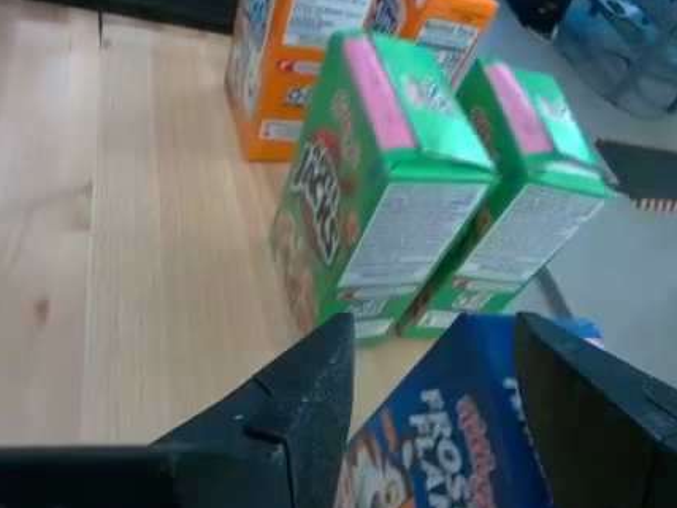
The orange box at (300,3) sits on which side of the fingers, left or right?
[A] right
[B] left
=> B
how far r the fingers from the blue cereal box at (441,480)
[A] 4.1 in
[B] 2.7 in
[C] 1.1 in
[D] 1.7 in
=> D
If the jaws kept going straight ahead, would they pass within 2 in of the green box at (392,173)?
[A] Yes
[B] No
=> A
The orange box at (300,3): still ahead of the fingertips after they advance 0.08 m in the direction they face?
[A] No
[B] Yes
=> B
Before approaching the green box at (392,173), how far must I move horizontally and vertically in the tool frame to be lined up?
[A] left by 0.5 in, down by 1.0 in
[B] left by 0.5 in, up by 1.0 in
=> B
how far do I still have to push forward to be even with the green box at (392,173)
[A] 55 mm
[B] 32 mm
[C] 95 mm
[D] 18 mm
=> A
